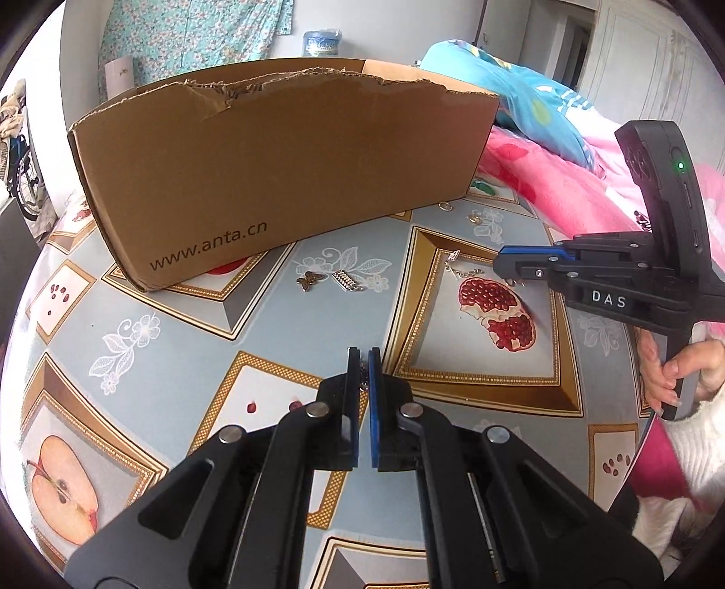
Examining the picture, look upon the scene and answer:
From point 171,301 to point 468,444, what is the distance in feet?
0.561

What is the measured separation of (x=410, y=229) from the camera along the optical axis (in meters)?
0.215

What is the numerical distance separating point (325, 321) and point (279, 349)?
0.030m

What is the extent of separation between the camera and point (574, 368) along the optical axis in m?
0.144

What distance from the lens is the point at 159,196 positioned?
10.5 centimetres

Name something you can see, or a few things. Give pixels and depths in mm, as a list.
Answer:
- table [181,354]: 124 mm
- butterfly charm [311,281]: 168 mm
- silver bar charm [347,281]: 172 mm

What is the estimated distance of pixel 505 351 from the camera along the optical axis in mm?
150

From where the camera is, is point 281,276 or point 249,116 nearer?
point 249,116

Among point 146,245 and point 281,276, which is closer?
point 146,245

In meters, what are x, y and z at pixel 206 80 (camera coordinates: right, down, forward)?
(-0.179, -0.234, 0.210)

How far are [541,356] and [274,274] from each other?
17.8 cm

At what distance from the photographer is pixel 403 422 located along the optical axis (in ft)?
0.249

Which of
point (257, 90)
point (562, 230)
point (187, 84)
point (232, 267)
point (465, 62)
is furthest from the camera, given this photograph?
point (465, 62)

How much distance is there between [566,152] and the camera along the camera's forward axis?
0.404 metres

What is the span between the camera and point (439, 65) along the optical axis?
39.6 centimetres

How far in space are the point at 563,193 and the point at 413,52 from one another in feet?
7.315

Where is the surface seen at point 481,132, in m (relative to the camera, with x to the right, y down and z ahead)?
(0.101, -0.136, 0.202)

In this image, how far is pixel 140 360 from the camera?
115 millimetres
